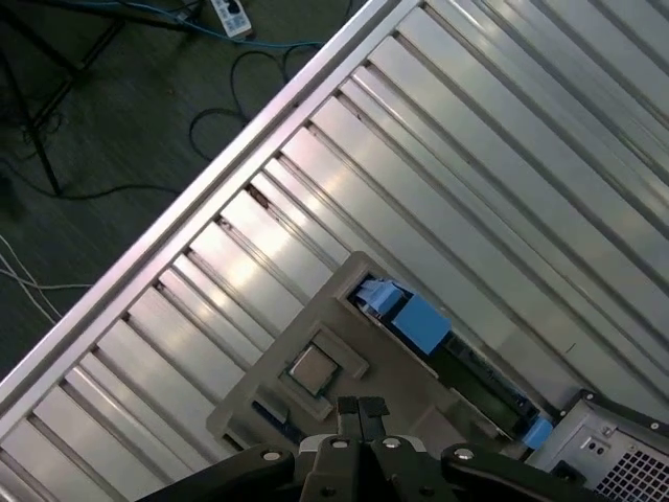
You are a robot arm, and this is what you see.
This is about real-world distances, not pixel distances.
Can you measure pixel [447, 136] to pixel [71, 81]? 1243 millimetres.
Can you measure pixel [274, 224] to pixel [363, 60]? 175 millimetres.
Can you measure pixel [505, 282] to pixel [230, 76]? 1113 millimetres.
